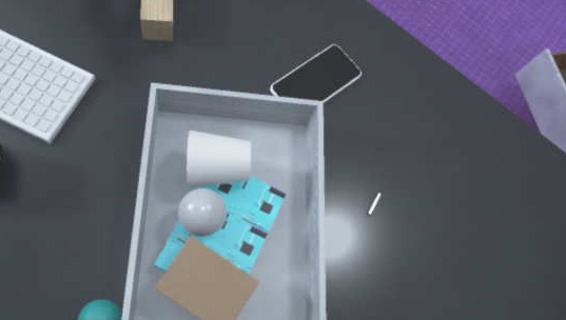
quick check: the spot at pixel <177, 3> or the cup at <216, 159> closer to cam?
The cup at <216, 159>
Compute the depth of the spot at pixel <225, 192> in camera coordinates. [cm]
Approximately 70.5 centimetres
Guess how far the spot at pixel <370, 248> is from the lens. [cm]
Approximately 74.9 centimetres
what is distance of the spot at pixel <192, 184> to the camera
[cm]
Approximately 66.3 centimetres
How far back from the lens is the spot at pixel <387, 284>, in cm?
Approximately 73.4 centimetres
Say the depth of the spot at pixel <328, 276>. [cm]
Approximately 71.9 centimetres
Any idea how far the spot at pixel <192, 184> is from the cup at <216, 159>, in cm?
Approximately 5.3 centimetres
